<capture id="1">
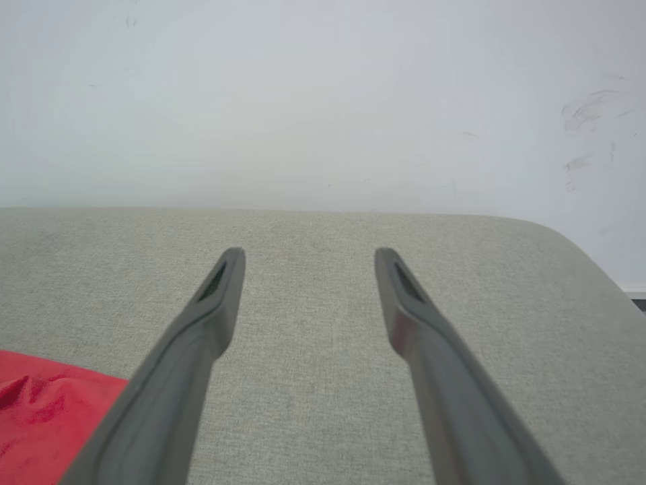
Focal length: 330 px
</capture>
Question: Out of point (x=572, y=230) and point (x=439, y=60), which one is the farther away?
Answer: point (x=572, y=230)

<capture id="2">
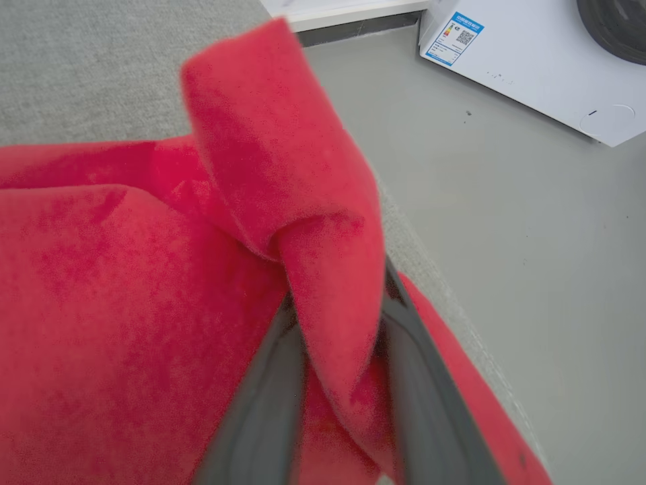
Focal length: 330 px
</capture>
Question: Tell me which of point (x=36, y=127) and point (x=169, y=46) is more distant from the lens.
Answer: point (x=169, y=46)

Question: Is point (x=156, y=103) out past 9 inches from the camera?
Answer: nope

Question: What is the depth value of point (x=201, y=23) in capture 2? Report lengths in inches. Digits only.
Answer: 7.0

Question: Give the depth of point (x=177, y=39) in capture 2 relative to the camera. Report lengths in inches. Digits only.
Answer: 6.6

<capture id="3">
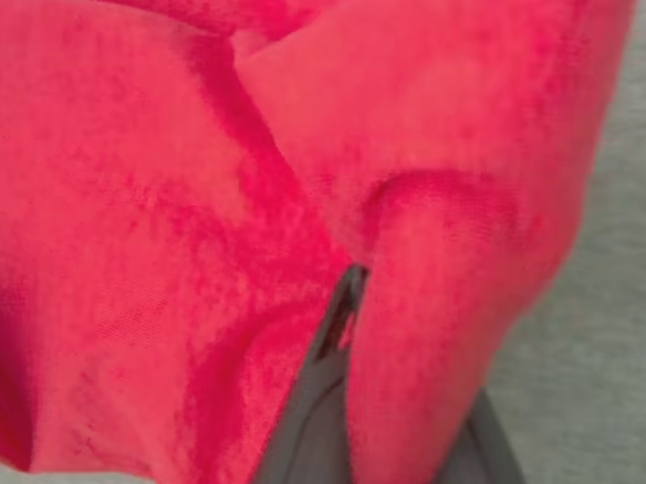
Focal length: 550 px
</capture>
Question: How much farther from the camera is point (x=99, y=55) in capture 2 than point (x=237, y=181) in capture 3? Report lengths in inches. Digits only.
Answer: 0.9

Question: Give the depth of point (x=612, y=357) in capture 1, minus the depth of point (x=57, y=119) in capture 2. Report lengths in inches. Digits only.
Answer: 6.2

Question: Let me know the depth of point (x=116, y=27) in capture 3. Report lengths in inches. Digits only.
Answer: 5.0

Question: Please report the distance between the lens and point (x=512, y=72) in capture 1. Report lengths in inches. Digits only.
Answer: 20.3

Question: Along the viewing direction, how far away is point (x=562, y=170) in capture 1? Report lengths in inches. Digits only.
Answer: 23.7

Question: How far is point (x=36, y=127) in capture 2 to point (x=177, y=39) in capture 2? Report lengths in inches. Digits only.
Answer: 3.1

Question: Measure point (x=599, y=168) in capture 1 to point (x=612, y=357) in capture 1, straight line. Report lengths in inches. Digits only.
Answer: 17.8

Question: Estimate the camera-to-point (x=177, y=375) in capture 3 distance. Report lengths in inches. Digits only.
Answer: 5.2

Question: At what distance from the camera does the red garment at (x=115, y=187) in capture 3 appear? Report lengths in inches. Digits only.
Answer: 5.5

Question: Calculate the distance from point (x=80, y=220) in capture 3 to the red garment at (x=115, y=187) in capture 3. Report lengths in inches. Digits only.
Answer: 0.6

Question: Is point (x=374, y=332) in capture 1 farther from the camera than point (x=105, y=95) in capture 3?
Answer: yep

